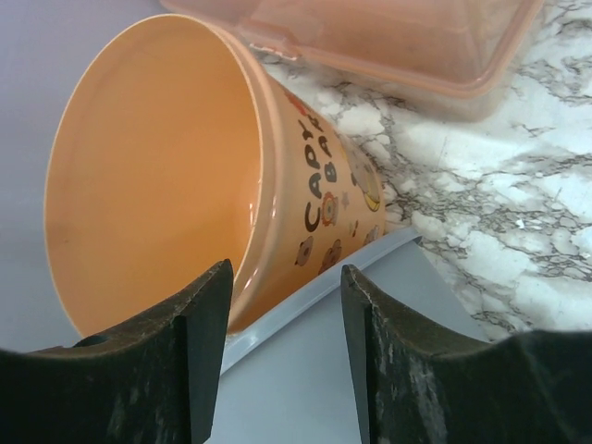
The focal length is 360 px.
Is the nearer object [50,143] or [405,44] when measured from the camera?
[405,44]

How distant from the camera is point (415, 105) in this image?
392 mm

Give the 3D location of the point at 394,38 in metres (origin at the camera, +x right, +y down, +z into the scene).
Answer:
(0.065, -0.127, 0.246)

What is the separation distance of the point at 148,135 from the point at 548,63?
0.376 m

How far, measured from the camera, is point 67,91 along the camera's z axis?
1.469 ft

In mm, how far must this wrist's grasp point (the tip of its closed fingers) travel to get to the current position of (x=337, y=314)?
54

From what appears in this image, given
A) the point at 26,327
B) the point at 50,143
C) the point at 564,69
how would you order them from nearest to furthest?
1. the point at 564,69
2. the point at 50,143
3. the point at 26,327

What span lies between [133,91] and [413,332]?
30.5 centimetres

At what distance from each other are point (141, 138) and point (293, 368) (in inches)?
10.02

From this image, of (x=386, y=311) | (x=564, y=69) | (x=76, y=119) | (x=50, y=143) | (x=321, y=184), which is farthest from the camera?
(x=50, y=143)

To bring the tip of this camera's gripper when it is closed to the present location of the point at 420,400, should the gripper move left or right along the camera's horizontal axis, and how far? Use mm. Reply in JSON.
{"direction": "right", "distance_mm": 25}

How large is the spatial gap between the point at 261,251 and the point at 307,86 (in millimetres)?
341

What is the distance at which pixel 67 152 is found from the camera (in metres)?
0.299

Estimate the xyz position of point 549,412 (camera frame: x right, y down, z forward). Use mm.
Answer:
(21, 16, 30)

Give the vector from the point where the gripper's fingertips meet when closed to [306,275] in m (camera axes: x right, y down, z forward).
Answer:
(0.011, 0.015, 0.096)

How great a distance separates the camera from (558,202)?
320mm

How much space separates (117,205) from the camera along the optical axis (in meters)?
0.327

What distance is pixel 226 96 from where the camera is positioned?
331 millimetres

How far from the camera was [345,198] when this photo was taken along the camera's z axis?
0.899 ft

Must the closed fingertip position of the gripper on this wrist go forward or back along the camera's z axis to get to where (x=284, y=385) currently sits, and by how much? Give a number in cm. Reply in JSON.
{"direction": "forward", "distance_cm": 3.2}

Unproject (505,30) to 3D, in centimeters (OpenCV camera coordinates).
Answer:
(14.0, -13.2, 24.3)

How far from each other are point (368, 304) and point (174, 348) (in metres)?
0.050

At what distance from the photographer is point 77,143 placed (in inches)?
11.81

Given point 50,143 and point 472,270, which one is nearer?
point 472,270

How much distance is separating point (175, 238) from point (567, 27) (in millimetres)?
417

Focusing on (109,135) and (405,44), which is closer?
(405,44)

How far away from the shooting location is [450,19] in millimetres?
209
